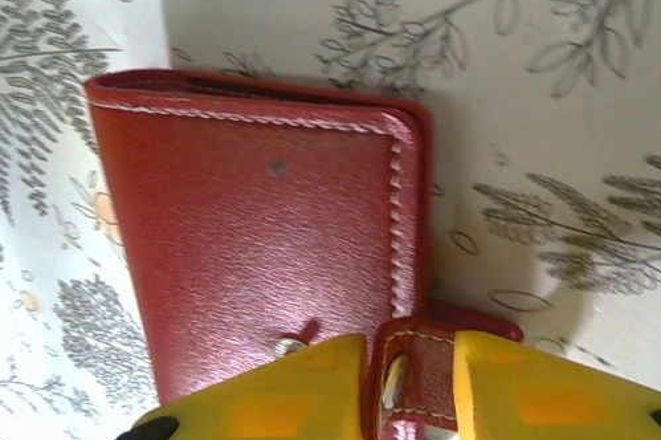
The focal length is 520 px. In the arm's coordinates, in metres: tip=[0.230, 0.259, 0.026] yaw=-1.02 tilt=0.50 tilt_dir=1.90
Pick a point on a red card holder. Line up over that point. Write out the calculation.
Red card holder: pixel (272, 200)
Going straight down, the gripper lands at: (414, 356)
Gap right in the picture ≈ -0.026 m
Gap up in the picture ≈ 0.027 m
Picture right, in the arm's axes = (cos(yaw), sin(yaw)) = (cos(-1.02), sin(-1.02)) = (0.523, -0.852)
Picture up, in the arm's axes = (-sin(yaw), cos(yaw)) = (0.852, 0.523)
Move = gap right * picture right + gap up * picture up = -0.026 * (0.523, -0.852) + 0.027 * (0.852, 0.523) = (0.009, 0.036) m
Goal = tip + move = (0.230, 0.259) + (0.009, 0.036) = (0.239, 0.295) m
Length of the move = sqrt(0.009^2 + 0.036^2) = 0.037 m
Lined up already (within 0.02 m)? 0.037 >= 0.02, so no
